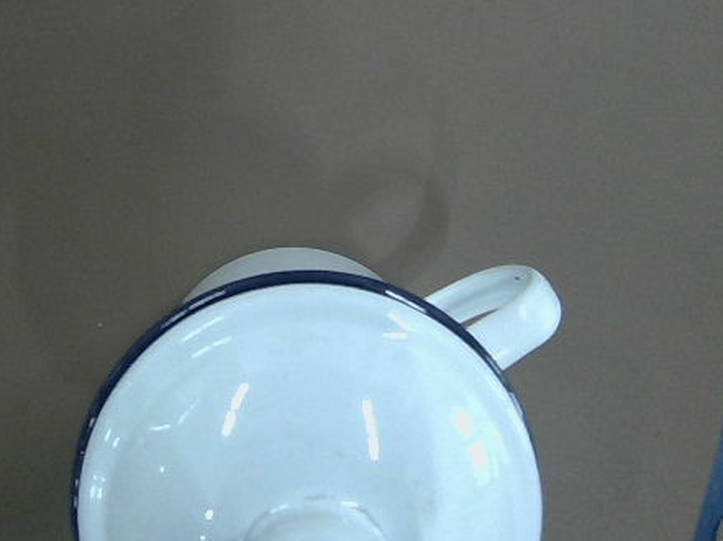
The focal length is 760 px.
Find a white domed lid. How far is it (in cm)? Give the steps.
Position in the image: (309, 386)
Edges: (87, 427), (525, 427)
Span in pixels = 525 - 87 = 438 px
Physical span ~ 9.7 cm
Distance = focal length * physical span / span in pixels = 760 * 9.7 / 438 = 16.8 cm
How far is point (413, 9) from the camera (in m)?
0.270
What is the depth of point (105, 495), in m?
0.164
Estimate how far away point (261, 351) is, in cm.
16.0
